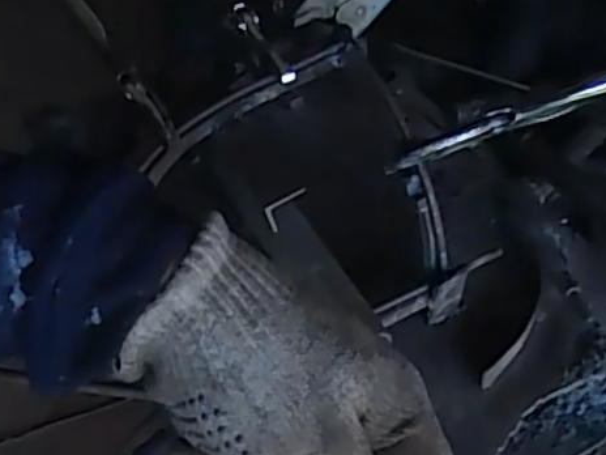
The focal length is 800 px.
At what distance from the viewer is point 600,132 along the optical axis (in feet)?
2.024

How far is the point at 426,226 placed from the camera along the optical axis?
1.557ft

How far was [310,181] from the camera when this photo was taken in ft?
1.858

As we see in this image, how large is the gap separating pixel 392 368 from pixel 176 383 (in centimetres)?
7.3

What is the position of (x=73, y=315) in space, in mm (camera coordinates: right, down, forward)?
(-77, 29, 273)

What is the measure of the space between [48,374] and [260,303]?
8.5 centimetres

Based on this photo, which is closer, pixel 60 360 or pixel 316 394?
pixel 316 394

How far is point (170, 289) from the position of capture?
0.860 ft

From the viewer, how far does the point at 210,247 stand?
0.270 meters

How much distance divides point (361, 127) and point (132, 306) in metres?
0.297

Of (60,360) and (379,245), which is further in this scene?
(379,245)

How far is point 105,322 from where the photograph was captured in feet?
0.907

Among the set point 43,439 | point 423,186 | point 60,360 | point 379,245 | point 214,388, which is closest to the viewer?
point 214,388

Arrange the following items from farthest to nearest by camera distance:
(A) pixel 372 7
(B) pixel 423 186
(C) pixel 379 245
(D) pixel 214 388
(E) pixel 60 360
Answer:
(C) pixel 379 245
(A) pixel 372 7
(B) pixel 423 186
(E) pixel 60 360
(D) pixel 214 388

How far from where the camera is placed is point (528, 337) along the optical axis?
0.489 metres

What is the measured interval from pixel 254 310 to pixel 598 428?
304 millimetres

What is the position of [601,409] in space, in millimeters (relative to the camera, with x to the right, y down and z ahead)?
(179, 108, 483)

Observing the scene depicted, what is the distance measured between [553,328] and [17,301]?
34.2 centimetres

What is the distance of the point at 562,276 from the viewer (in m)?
0.521

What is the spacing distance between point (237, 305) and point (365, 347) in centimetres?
4.6

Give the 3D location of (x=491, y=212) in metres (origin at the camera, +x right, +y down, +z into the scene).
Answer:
(0.135, -0.011, 0.566)

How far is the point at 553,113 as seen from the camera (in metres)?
0.469
